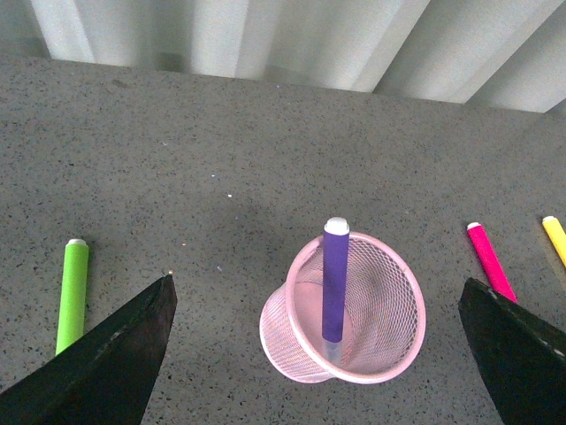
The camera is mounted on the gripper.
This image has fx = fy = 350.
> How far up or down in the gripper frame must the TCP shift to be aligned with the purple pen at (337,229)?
Down 3.8 cm
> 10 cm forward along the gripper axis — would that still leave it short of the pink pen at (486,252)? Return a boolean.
True
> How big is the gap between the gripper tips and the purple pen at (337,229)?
Around 10.6 cm
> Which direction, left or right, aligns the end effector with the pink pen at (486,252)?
Right
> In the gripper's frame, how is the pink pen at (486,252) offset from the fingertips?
Right 20.9 cm, down 15.0 cm and forward 22.8 cm
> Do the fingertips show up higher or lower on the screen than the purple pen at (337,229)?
Lower
